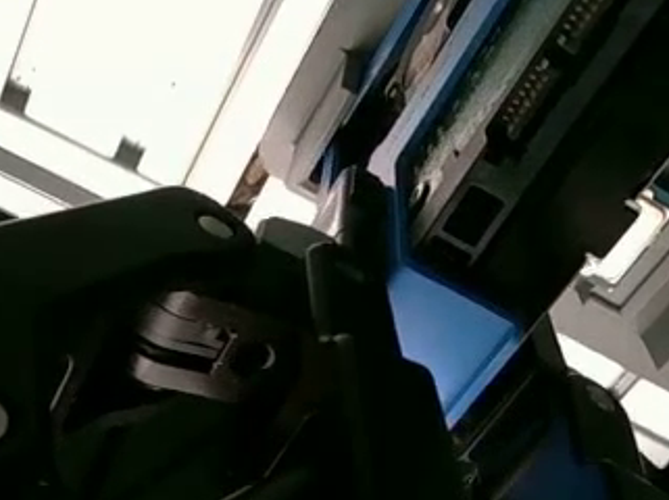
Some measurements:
1. Give the depth of the point at [622, 321] relative to the camera.
a) 283 mm b) 188 mm
a) 283 mm
2. Using depth, how far is the point at [155, 128] from the point at [230, 407]?
a) 182 mm b) 94 mm
a) 182 mm
3. From the camera, how far is the point at [155, 128]?
a) 275 mm b) 641 mm c) 420 mm
a) 275 mm
4. How far off is the point at [230, 407] from whoever took this picture?
a) 498 mm b) 233 mm c) 109 mm d) 51 mm
c) 109 mm
5. Of the point at [23, 253] and the point at [321, 159], which lies nearer to the camera?
a) the point at [23, 253] b) the point at [321, 159]
a) the point at [23, 253]
6. What is the distance between the camera and the point at [559, 471]?
a) 108 mm b) 56 mm
a) 108 mm
7. How far back from the lens is the point at [232, 319]?
a) 20 mm b) 106 mm c) 34 mm d) 61 mm
b) 106 mm
8. What's the distance between the point at [321, 159] and the point at [622, 321]?
a) 57 mm b) 26 mm c) 123 mm
c) 123 mm
